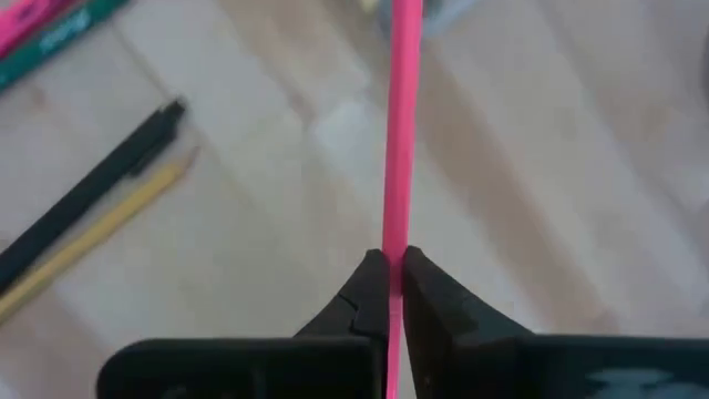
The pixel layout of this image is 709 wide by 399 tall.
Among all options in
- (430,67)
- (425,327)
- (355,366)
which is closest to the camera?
(355,366)

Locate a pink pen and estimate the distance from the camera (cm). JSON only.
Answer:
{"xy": [400, 122], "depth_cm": 8.7}

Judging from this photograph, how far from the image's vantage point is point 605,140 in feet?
0.71

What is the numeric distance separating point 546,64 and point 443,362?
0.21 meters

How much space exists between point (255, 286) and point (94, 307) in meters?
0.07

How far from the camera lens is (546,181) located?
0.690ft

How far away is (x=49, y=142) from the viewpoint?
15.9cm

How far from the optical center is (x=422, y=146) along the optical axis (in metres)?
0.20

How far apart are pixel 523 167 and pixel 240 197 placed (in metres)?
0.16

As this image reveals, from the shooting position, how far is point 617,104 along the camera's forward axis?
0.721ft

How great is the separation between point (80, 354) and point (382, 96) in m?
0.19

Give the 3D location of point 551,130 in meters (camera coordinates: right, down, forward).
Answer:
(0.114, -0.043, 0.210)

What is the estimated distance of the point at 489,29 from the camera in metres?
0.20

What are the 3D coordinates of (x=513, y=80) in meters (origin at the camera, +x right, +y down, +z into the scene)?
(0.090, -0.070, 0.205)

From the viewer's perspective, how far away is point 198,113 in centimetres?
17.2

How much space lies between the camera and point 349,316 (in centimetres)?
6.6

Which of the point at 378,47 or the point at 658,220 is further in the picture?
the point at 658,220

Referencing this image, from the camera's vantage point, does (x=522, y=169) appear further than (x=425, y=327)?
Yes
